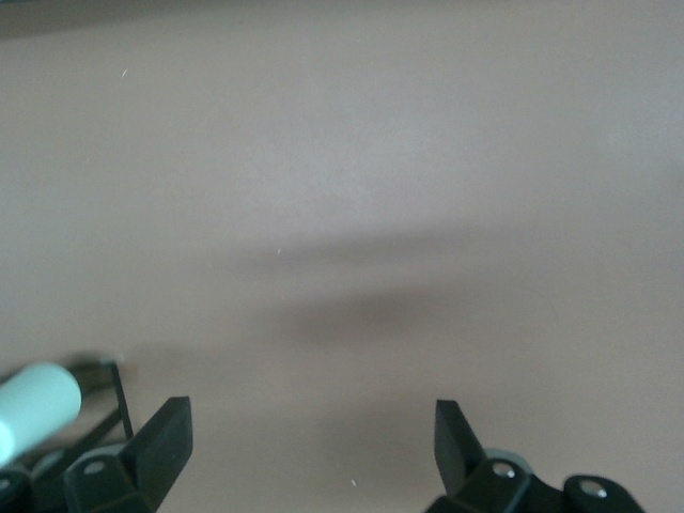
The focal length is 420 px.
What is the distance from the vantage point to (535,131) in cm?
48.7

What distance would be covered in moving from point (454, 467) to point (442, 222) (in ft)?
1.326

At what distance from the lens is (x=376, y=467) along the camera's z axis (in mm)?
544

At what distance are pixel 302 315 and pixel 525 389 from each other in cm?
30.1

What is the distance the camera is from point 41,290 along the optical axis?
51.5 centimetres

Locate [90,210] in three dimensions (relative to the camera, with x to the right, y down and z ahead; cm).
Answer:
(-31.1, -5.9, 50.1)

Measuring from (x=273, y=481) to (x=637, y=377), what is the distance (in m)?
0.494

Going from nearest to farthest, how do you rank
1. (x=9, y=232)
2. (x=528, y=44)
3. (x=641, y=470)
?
(x=528, y=44)
(x=9, y=232)
(x=641, y=470)

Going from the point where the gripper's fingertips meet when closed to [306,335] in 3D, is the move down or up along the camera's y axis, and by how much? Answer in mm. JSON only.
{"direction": "down", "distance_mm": 37}

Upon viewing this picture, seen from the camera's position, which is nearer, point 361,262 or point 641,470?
point 361,262

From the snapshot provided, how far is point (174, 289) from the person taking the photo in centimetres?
51.4

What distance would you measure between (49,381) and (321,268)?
12.38 inches

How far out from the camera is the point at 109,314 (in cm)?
51.9

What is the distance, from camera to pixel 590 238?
1.654ft

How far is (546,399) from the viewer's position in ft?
1.742

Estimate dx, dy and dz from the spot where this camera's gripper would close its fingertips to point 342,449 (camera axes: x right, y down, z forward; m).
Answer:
(0.008, 0.192, 0.377)

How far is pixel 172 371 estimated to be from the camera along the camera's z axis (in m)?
0.528

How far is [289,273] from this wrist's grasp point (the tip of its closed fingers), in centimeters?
35.4

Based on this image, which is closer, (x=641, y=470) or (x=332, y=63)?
(x=332, y=63)

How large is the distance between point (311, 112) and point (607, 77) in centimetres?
34.9

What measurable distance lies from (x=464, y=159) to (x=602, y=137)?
0.545ft

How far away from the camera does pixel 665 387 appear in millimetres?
529

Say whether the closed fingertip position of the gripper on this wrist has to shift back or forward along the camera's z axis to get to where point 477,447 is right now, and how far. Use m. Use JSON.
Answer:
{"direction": "back", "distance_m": 0.047}

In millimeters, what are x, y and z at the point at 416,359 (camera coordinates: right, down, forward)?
(91, 129, 525)

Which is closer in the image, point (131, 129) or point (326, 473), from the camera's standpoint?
point (131, 129)

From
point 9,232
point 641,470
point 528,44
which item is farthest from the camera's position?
point 641,470

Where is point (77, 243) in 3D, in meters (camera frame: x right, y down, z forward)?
(-0.330, -0.019, 0.507)
